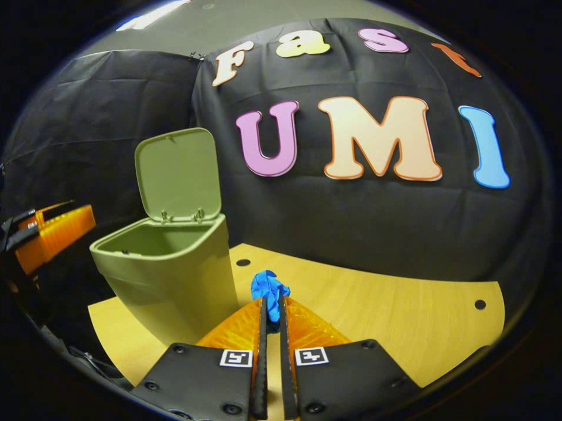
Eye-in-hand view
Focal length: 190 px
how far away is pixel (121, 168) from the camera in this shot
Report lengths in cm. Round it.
Roughly 70 cm from the viewpoint.
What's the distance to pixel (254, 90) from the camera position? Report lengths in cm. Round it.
It's about 65 cm away.
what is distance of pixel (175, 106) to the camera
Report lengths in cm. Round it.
It's about 80 cm away.
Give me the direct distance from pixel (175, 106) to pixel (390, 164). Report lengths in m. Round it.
Estimated: 1.07 m.
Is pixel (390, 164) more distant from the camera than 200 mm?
yes
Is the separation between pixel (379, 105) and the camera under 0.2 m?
no
